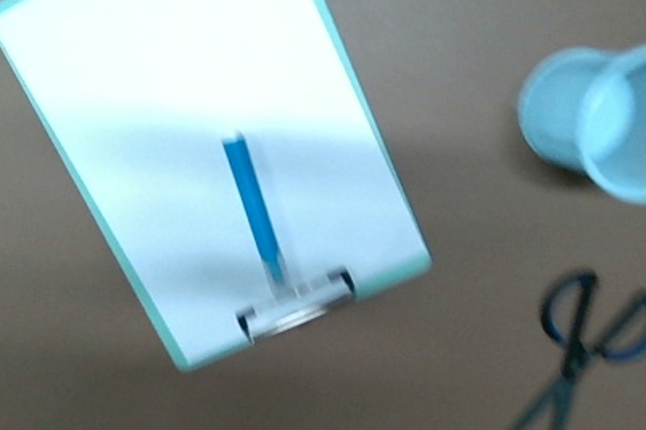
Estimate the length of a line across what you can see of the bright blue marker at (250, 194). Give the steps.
Actual size ≈ 12.0 cm
Edge pixels: (233, 139), (279, 286)
Size in pixels = √((279 − 233)² + (286 − 139)²) = 154 px
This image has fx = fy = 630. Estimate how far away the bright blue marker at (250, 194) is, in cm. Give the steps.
Distance = focal length × actual size ÷ size in pixels = 630 × 12.0 ÷ 154 = 49.1 cm
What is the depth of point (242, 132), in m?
0.460
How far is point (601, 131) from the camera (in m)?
0.451
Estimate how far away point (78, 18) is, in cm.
43.9
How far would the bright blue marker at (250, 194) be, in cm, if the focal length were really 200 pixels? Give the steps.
Distance = focal length × actual size ÷ size in pixels = 200 × 12.0 ÷ 154 = 15.6 cm
